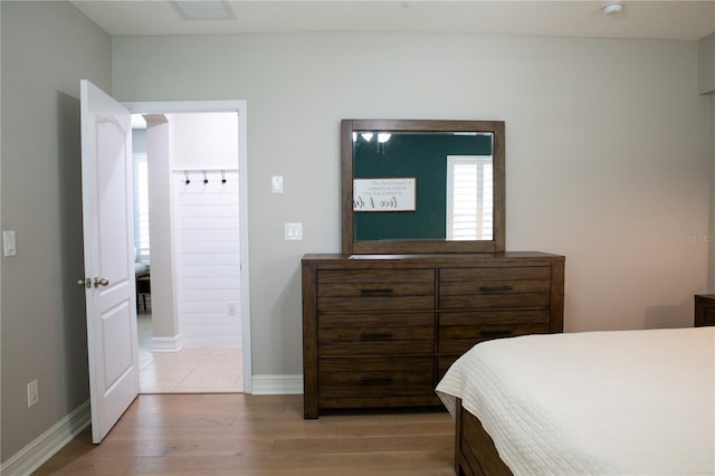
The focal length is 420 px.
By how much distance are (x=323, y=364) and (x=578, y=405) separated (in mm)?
1656

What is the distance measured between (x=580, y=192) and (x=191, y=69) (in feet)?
9.52

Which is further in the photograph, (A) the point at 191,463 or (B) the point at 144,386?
(B) the point at 144,386

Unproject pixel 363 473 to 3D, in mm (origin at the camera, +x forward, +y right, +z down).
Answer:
(2059, 30, 1155)

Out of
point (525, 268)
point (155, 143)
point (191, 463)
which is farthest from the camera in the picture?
point (155, 143)

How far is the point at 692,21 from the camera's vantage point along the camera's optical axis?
9.06ft

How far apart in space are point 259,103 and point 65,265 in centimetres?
157

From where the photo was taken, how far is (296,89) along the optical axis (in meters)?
2.92

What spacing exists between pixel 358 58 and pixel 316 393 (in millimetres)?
2250

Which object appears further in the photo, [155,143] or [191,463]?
[155,143]

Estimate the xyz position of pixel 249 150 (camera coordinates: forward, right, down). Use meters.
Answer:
(2.93, -0.75, -0.61)

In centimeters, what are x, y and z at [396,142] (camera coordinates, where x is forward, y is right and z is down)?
(289, 27, -66)

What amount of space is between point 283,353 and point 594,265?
2.38 m

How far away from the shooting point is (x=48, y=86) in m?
2.30

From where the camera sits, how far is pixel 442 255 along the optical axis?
9.36ft

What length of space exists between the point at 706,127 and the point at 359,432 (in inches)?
130

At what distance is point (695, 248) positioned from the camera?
3160 mm

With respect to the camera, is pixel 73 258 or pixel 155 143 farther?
pixel 155 143

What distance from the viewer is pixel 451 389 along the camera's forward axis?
1.84 meters

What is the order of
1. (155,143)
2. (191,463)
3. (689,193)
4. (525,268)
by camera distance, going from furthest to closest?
(155,143)
(689,193)
(525,268)
(191,463)

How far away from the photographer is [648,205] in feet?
10.2

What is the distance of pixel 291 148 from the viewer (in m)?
2.94

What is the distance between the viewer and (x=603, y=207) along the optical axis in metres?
3.08
